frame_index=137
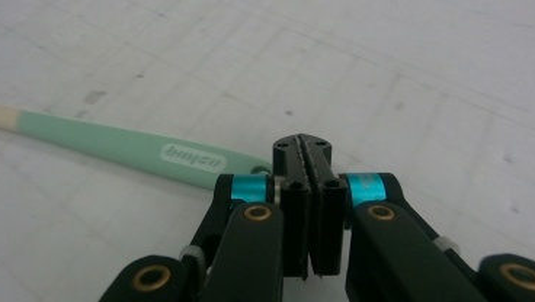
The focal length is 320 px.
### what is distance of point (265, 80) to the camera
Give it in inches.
Roughly 5.5 inches.

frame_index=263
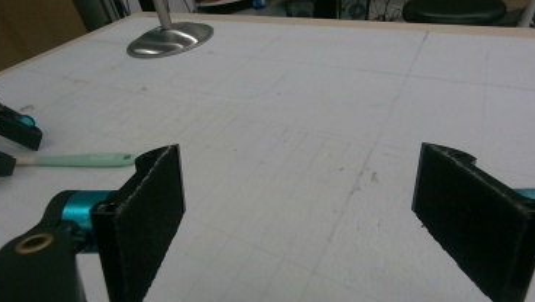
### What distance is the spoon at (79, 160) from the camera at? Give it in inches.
Roughly 11.5 inches.

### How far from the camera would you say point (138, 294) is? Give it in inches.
Roughly 2.8 inches.

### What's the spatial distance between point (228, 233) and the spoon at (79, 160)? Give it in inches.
Roughly 6.9 inches.

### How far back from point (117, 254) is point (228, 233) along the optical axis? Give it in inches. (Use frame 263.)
Roughly 5.8 inches.

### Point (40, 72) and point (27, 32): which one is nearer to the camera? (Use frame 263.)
Point (40, 72).

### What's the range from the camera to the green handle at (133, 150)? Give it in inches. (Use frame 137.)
Roughly 4.6 inches.

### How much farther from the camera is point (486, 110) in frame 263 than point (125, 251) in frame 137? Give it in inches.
6.9 inches.

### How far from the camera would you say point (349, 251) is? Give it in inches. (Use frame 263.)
Roughly 7.5 inches.

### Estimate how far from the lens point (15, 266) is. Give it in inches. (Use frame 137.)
Roughly 4.0 inches.

